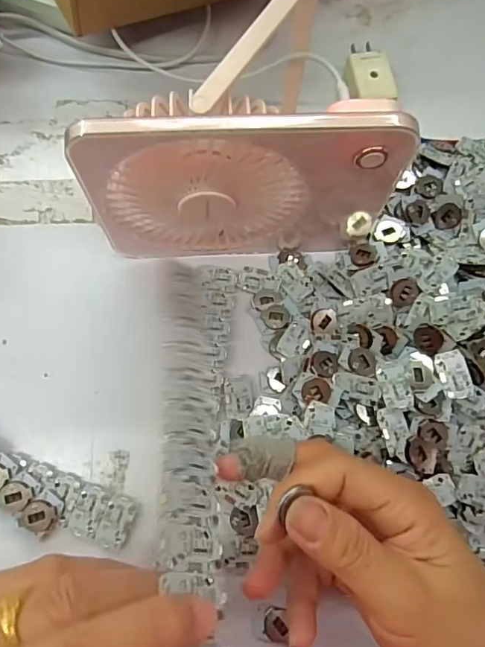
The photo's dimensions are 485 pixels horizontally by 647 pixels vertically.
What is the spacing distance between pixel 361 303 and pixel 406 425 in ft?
0.28

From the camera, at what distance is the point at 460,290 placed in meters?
0.32

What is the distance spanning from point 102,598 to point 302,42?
0.31 meters

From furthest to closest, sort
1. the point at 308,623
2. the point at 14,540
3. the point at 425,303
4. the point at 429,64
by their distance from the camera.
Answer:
the point at 429,64 → the point at 425,303 → the point at 14,540 → the point at 308,623

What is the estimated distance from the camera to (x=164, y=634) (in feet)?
0.52

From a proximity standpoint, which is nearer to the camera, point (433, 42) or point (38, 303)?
point (38, 303)

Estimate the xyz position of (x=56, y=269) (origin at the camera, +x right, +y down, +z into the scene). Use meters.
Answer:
(-0.133, -0.039, 0.343)

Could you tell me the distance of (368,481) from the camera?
20.7cm

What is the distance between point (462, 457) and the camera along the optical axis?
0.993 feet

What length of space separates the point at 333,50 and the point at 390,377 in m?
0.29

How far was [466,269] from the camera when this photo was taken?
33.9 centimetres

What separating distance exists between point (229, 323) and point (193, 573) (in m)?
0.17

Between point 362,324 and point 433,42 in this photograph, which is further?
point 433,42

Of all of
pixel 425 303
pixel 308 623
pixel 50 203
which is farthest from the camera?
pixel 50 203

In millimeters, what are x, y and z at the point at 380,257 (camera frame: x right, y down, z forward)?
(96, -46, 333)

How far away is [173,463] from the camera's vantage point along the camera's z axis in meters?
0.21

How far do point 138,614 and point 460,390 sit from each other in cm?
22.4

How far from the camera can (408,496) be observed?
208 millimetres

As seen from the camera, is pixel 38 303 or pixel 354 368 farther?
pixel 38 303

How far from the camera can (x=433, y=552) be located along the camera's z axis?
199 millimetres

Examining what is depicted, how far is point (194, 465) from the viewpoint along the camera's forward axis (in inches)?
8.69

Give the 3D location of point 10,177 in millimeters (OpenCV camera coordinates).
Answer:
(-176, -111, 365)

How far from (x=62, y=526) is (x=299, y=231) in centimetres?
25.2
